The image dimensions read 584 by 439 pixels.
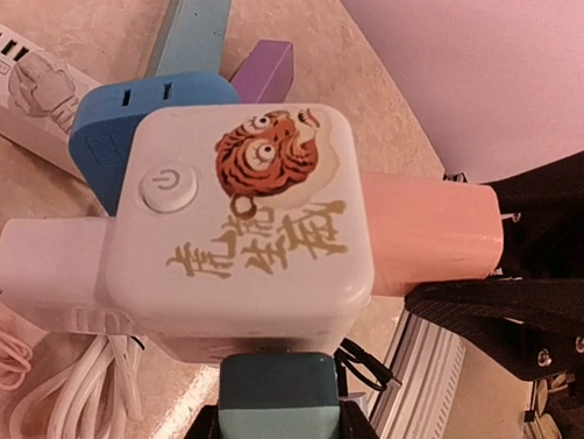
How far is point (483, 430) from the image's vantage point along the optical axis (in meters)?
0.569

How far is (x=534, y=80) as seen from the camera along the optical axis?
1.946 ft

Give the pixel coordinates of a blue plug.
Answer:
(132, 122)

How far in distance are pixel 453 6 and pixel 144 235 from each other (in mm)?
682

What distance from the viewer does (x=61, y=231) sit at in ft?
0.321

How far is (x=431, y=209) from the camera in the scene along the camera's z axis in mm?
107

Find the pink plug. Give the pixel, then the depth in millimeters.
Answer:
(428, 233), 104 millimeters

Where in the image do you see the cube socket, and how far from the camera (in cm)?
(248, 216), 8.5 cm

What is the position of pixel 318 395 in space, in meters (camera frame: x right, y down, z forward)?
(0.006, 0.037, 0.082)

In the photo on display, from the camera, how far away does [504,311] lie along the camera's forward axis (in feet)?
0.362

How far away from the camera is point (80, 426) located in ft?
0.561

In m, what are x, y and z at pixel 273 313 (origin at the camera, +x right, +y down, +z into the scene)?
(-0.003, 0.018, 0.077)

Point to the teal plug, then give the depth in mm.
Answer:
(279, 396), 81 mm

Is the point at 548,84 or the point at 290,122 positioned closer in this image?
the point at 290,122

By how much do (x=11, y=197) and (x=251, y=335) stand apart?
0.196 metres

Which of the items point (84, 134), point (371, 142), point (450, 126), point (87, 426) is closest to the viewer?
point (84, 134)

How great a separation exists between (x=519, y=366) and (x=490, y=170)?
68.2 centimetres

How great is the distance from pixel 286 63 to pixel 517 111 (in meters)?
0.497

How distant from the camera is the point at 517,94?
622 millimetres

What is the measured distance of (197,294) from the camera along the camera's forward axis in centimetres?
7.6

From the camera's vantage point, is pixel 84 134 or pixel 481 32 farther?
pixel 481 32
